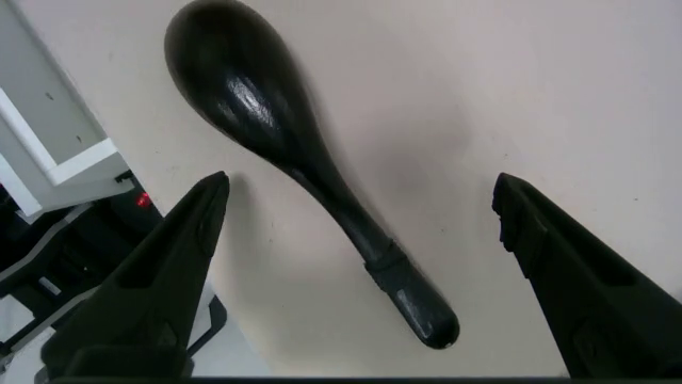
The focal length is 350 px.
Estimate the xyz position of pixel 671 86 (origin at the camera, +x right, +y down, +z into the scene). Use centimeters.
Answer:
(12.4, -3.9, 12.9)

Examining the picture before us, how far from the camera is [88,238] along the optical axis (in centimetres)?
67.2

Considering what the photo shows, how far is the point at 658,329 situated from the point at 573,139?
8.3 centimetres

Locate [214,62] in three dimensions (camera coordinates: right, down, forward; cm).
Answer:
(-3.7, -3.9, 10.5)

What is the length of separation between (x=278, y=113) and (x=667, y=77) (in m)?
0.143

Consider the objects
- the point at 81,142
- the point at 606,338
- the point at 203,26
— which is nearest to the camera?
the point at 606,338

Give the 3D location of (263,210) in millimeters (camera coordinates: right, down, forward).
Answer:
(-29, 8, 136)

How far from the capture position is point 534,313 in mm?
139

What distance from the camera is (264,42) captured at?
4.38 inches

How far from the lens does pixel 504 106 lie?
12.3cm

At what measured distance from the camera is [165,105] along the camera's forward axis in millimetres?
130

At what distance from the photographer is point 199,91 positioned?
109mm

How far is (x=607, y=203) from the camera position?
0.439ft

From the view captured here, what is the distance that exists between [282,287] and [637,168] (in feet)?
0.480

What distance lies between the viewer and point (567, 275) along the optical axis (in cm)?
8.2

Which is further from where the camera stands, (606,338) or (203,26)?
(203,26)

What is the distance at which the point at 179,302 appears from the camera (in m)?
0.083

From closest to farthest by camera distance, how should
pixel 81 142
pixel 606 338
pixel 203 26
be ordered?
pixel 606 338, pixel 203 26, pixel 81 142

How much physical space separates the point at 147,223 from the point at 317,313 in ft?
2.053

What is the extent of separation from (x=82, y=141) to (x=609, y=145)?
0.544 m

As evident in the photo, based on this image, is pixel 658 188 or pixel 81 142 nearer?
pixel 658 188

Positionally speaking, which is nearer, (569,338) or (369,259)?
(569,338)
